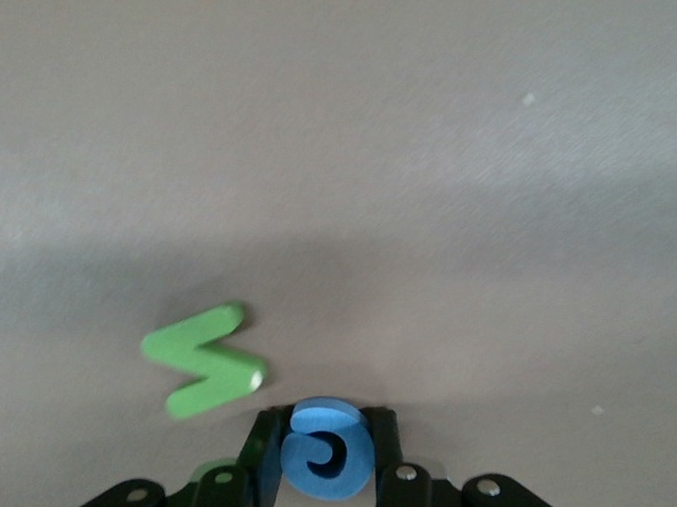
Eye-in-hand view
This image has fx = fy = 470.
How much distance separates the camera from the surface at (534, 453)? (in mm)
Answer: About 155 mm
Let me know the depth of the surface at (533, 403). (in mm)
Answer: About 154 mm
In three-dimensional space, how far apart are the surface at (505, 417) and the surface at (587, 357)? (in mm)
Answer: About 34 mm
Estimate how far from the lens the surface at (314, 452) is. (in mm)
Answer: About 147 mm
